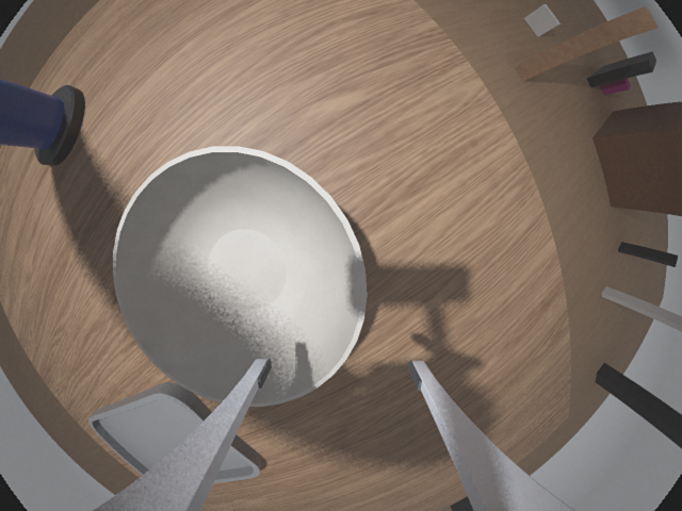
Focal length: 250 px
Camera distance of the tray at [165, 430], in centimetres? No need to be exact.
20 centimetres

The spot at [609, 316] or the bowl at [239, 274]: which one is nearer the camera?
the bowl at [239, 274]

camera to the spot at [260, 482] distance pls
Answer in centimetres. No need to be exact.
24 centimetres

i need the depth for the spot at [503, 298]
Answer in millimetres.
214 millimetres

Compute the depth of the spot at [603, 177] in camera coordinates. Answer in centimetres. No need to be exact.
103 centimetres

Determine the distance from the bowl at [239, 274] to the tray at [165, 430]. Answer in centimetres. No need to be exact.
25 centimetres

